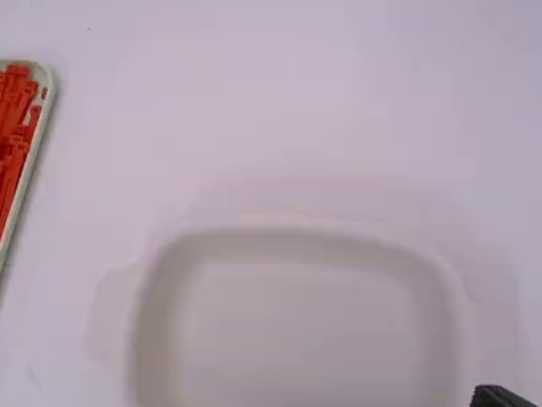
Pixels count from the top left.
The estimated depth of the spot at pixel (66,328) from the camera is 34.5 cm.
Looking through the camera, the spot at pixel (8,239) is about 36.8 cm away.
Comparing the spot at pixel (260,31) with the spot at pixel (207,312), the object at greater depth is the spot at pixel (260,31).
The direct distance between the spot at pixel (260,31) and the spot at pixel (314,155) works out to 12.2 cm.
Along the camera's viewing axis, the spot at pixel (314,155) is 37.5 cm out.
